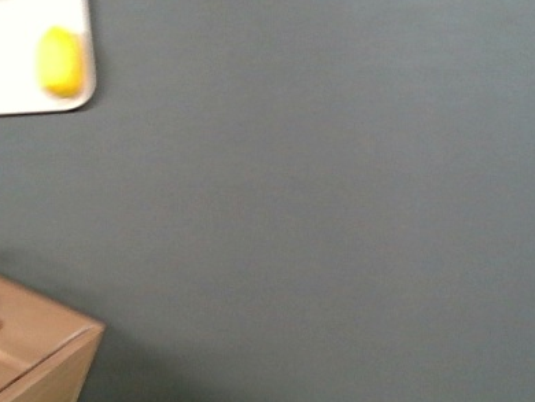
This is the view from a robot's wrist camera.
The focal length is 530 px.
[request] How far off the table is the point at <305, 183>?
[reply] About 0.0cm
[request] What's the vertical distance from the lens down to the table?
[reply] About 66.7cm
